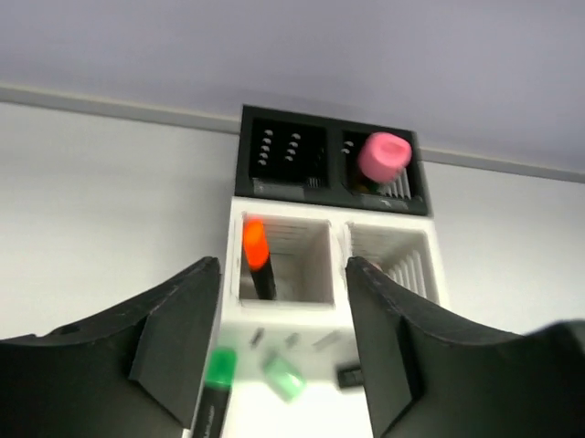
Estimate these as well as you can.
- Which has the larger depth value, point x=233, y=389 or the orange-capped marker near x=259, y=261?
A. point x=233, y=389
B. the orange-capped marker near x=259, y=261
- A
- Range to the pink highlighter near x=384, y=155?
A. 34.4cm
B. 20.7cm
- A
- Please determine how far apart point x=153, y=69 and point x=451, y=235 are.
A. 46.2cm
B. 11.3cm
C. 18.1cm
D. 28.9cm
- A
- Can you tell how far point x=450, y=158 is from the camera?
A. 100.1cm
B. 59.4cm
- B
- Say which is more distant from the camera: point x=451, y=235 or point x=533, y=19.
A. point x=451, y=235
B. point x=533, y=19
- A
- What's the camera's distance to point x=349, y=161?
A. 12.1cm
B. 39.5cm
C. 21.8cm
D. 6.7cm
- B
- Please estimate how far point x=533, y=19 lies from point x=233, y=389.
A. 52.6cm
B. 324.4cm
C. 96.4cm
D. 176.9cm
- A
